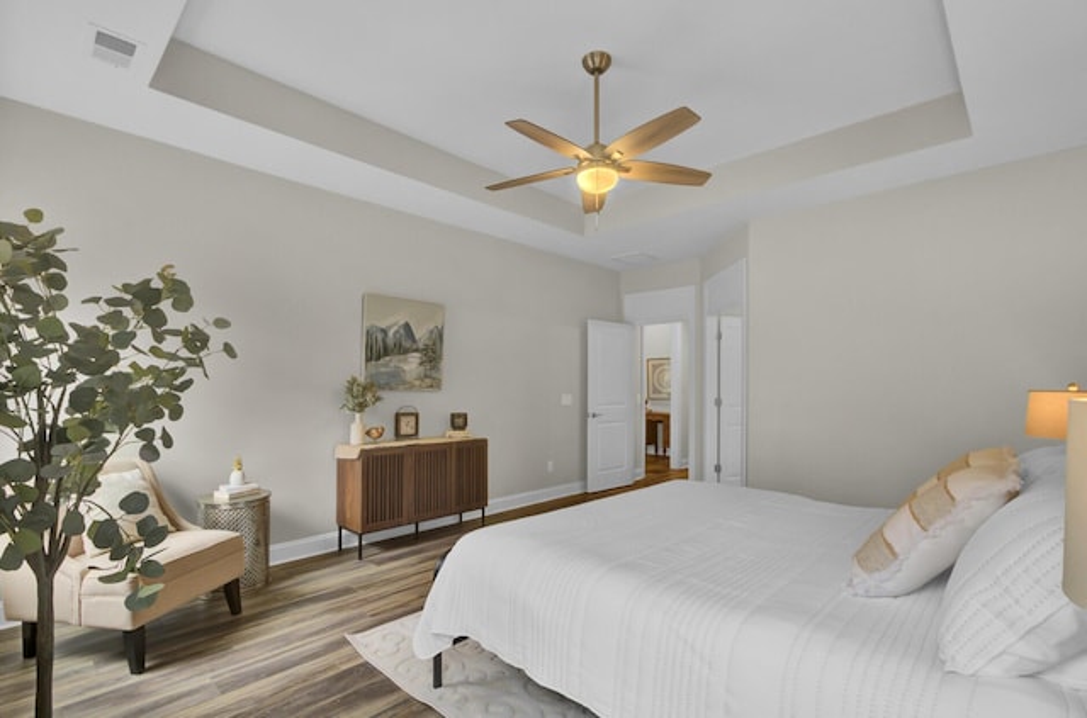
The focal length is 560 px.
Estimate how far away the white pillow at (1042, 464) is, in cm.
195.9
